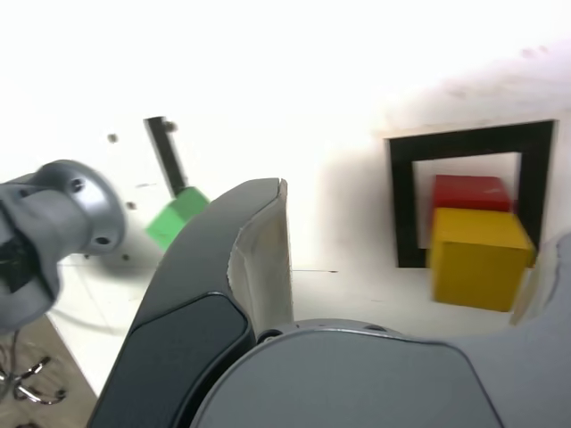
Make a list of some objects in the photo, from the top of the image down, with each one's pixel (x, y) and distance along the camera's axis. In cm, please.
red cube: [459, 192]; 21.2 cm
green cube: [168, 224]; 27.9 cm
yellow cube: [477, 259]; 17.3 cm

